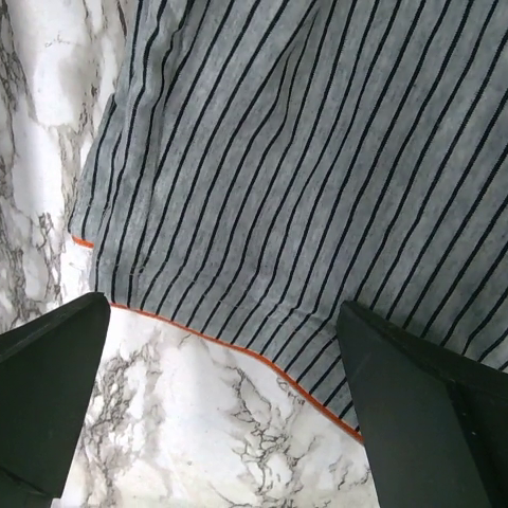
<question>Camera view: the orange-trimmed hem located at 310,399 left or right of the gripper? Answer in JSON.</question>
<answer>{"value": "right"}</answer>
